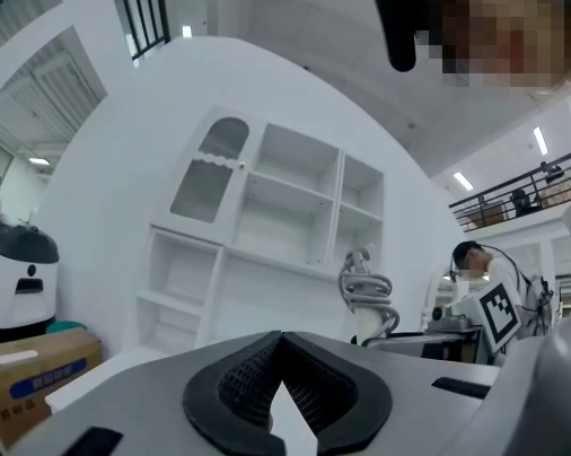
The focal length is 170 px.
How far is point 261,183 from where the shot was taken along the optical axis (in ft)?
2.442

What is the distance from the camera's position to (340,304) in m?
0.880

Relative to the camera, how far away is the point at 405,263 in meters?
1.083

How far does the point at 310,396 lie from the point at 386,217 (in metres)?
0.913

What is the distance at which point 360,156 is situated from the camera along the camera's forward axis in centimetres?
122.1

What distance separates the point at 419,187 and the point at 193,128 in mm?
1860

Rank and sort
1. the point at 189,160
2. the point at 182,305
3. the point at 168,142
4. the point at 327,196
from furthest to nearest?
the point at 168,142, the point at 327,196, the point at 189,160, the point at 182,305

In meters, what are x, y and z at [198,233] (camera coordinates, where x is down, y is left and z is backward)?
(0.013, 0.305, -0.554)

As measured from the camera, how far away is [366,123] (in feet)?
4.562

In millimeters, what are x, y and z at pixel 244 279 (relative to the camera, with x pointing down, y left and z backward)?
(251, 202, -795)

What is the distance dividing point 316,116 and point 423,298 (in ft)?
5.360

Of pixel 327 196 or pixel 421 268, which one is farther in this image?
pixel 421 268

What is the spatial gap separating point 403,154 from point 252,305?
6.018 ft

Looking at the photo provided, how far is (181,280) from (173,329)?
243 mm

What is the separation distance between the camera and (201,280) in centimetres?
73.8

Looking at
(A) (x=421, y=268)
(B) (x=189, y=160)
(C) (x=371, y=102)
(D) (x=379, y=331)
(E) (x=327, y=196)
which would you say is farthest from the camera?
(C) (x=371, y=102)

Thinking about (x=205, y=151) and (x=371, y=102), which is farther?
(x=371, y=102)

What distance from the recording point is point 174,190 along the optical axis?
22.58 inches

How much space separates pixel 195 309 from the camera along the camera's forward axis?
0.506m

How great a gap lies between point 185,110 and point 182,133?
233 mm

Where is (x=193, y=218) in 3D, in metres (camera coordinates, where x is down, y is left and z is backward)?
(-0.041, 0.332, -0.572)

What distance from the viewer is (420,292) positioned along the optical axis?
1068mm

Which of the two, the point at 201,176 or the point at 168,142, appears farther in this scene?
the point at 168,142
